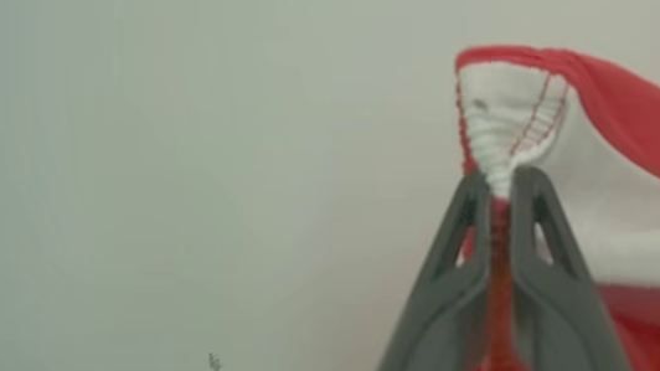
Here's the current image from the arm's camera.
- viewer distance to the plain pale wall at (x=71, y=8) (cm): 23.0
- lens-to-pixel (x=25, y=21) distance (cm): 23.0
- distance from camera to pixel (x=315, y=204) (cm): 26.2
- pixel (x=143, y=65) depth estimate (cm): 23.7
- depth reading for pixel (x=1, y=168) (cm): 24.0
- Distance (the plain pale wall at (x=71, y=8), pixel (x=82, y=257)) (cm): 9.0
